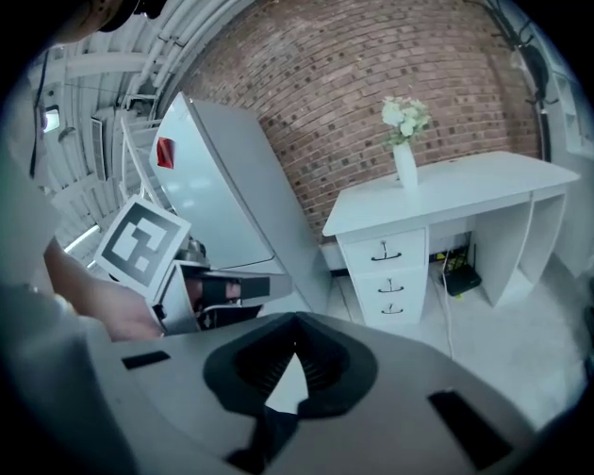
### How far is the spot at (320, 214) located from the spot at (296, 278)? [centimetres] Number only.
55.6

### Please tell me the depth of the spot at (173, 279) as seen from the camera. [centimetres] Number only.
7.8

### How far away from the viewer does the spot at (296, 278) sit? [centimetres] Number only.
77.4

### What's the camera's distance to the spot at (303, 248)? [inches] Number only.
36.4

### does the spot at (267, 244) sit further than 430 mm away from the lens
Yes

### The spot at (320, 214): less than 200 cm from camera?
Yes

